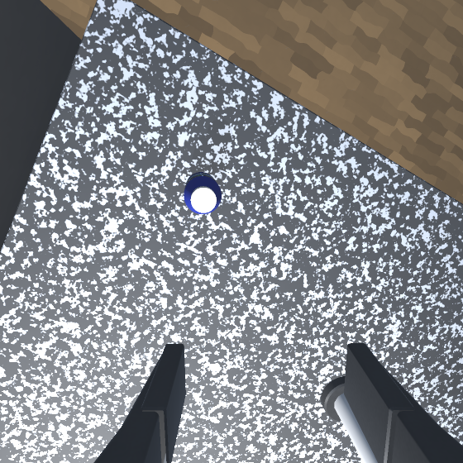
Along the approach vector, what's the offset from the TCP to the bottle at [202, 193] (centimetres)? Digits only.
27

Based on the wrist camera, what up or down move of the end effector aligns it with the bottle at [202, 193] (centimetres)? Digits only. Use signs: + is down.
-4

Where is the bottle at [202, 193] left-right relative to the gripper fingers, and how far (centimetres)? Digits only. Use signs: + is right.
-5

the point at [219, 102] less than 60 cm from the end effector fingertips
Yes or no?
yes

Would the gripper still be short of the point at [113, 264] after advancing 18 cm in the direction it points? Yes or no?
yes

